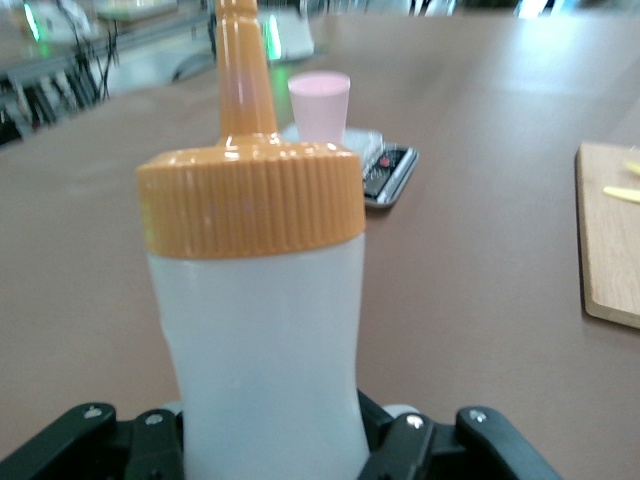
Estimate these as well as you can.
I'm wondering how far point (568, 251) is from point (615, 235). [cm] 4.6
Determine whether point (607, 291) or point (597, 63) is closer to the camera. point (607, 291)
I want the one farther from the camera, point (568, 251) or point (249, 439). point (568, 251)
Would point (151, 183) be more than 2.7 cm from the camera in this shot? (yes/no) yes
Please determine how far apart point (151, 183) and point (594, 90) are. [cm] 92.4
